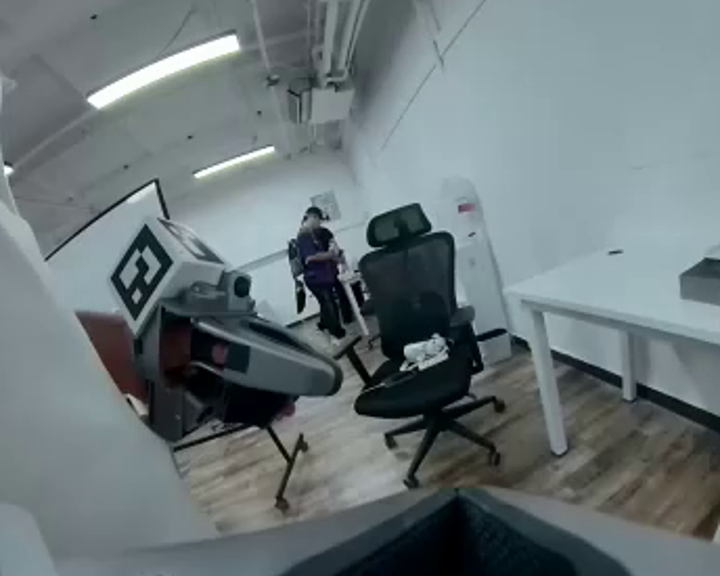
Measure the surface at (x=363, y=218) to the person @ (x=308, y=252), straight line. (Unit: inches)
About 94.0 inches apart.
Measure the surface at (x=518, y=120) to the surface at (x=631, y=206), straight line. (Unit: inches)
About 30.1 inches apart.
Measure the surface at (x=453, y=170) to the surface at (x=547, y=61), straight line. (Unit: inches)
About 46.2 inches apart.
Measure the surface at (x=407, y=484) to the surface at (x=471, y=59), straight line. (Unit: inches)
About 89.4 inches apart.
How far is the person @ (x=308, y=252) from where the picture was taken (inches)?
Looks like 134.5 inches.
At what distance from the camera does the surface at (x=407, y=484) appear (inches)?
Close to 48.8 inches.
